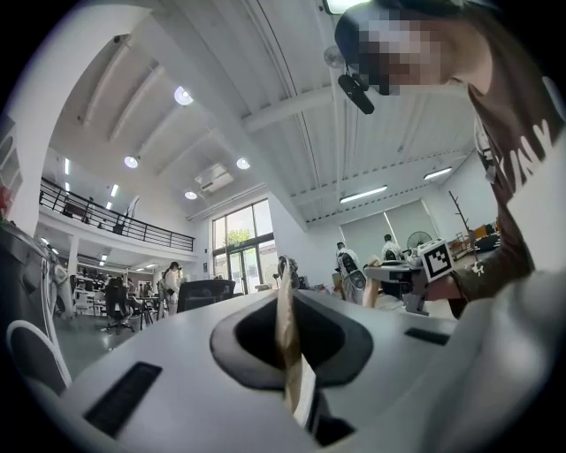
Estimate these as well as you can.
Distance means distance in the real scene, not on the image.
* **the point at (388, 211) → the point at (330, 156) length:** 373 cm
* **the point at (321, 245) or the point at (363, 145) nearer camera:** The point at (363, 145)
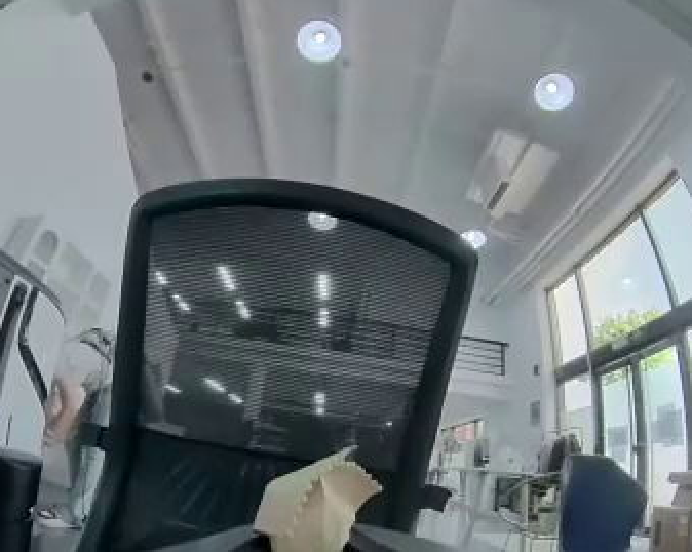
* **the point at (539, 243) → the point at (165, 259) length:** 621 cm
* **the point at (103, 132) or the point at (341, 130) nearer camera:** The point at (103, 132)
